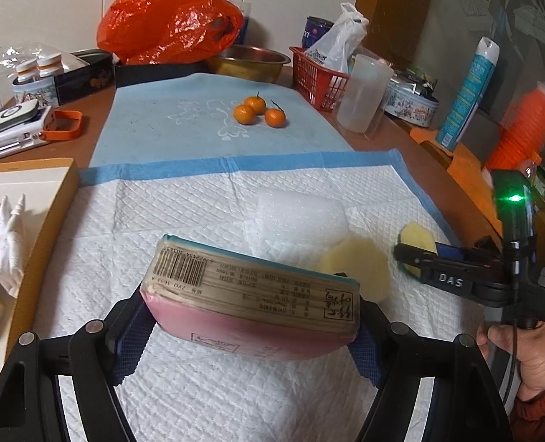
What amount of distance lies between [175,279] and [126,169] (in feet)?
0.782

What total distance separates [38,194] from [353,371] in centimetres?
35.9

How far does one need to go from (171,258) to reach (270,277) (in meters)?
0.033

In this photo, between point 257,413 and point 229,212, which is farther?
point 229,212

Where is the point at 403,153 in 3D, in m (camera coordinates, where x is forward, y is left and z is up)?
(0.452, -0.263, 0.131)

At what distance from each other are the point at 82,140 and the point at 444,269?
1.464 feet

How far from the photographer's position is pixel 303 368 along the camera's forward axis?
6.54 inches

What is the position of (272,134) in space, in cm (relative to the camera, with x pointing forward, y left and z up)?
(37.7, -0.1, 13.2)

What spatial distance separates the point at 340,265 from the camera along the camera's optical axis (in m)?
0.209

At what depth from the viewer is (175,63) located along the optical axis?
15.49 inches

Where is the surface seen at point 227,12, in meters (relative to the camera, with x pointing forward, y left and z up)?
(0.357, 0.072, 0.389)

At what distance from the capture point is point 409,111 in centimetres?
57.6

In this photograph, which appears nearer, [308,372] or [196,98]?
[308,372]

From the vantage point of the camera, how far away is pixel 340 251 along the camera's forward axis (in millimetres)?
216

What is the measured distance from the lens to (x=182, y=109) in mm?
380

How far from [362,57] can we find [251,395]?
0.481m

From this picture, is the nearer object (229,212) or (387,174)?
(229,212)

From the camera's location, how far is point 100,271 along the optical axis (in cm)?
17.4

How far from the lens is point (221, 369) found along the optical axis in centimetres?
15.4

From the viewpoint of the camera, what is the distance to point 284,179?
308 millimetres

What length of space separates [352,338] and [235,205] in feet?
0.652

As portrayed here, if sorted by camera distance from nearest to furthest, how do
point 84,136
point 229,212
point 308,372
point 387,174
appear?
point 308,372 < point 229,212 < point 84,136 < point 387,174

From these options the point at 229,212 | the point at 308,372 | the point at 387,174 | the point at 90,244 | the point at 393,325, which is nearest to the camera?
the point at 393,325
